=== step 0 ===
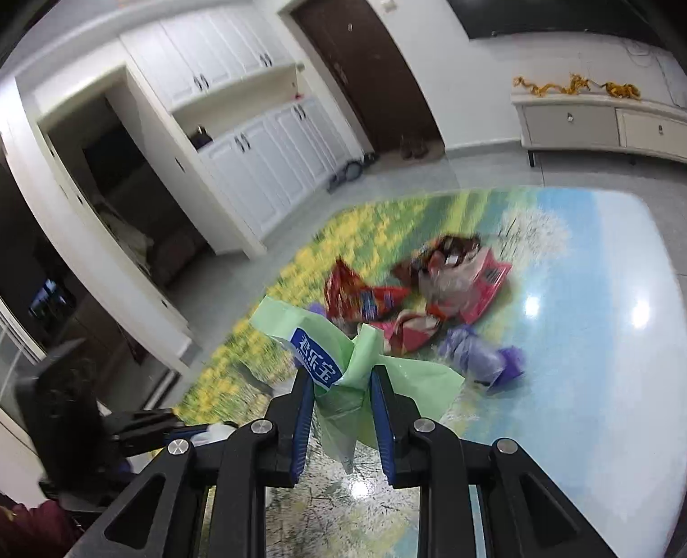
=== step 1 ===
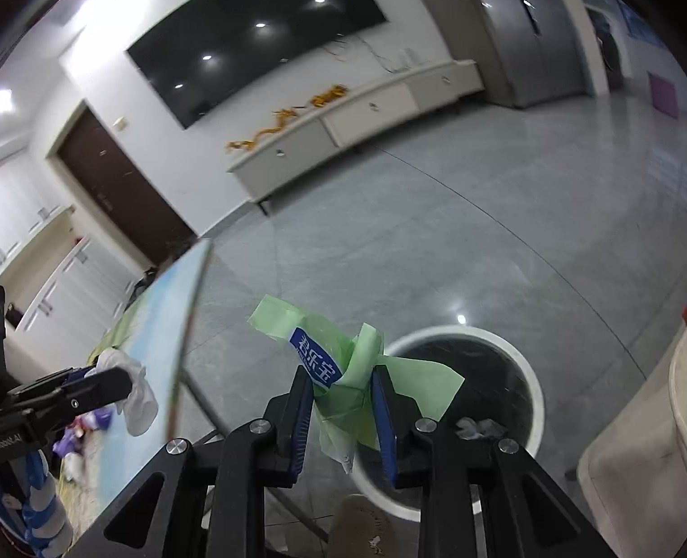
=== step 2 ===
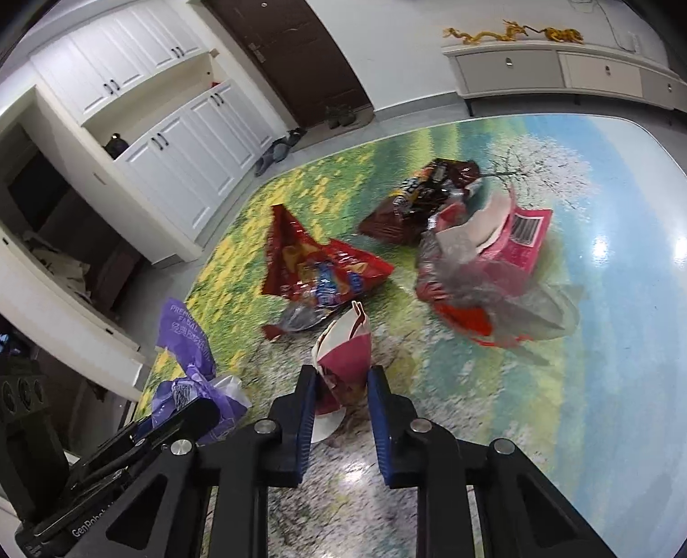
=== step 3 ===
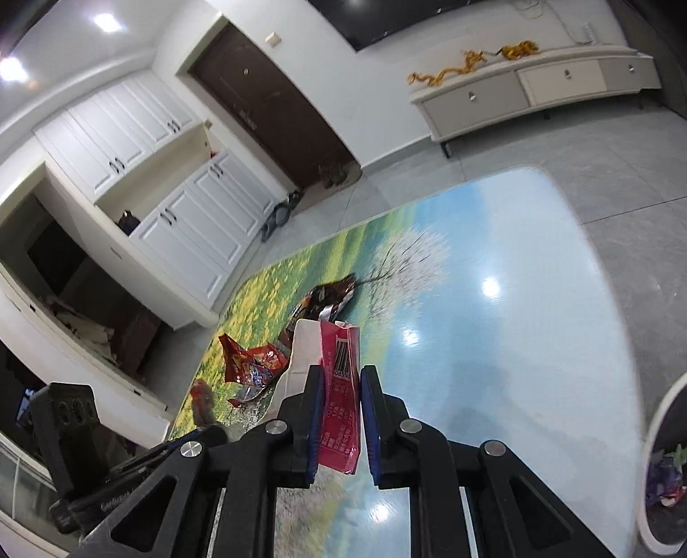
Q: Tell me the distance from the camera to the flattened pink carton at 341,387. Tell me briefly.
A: Depth: 0.115 metres.
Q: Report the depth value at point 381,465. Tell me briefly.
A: Roughly 0.065 metres from the viewpoint.
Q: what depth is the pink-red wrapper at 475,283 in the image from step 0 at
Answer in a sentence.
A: Its depth is about 0.228 metres.
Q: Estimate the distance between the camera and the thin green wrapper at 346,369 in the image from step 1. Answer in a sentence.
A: I'd say 0.120 metres.
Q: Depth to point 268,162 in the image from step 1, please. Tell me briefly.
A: Roughly 1.570 metres.
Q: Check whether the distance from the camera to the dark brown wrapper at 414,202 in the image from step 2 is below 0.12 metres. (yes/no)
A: No
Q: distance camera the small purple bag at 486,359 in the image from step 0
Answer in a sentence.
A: I'd say 0.171 metres.
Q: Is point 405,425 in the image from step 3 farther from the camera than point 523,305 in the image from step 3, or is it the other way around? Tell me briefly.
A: Probably point 523,305 in the image from step 3.
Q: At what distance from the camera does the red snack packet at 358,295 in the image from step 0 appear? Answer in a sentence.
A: It's 0.289 metres away.
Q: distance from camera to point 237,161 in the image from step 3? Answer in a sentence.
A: I'd say 2.509 metres.
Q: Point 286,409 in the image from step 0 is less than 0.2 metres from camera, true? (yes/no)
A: Yes
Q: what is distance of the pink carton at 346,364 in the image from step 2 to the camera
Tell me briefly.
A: Somewhere near 0.117 metres.
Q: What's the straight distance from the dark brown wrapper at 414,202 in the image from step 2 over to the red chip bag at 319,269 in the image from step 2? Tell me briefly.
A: Just about 0.076 metres.
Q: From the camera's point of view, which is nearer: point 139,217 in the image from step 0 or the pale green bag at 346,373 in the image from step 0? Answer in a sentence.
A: That would be the pale green bag at 346,373 in the image from step 0.
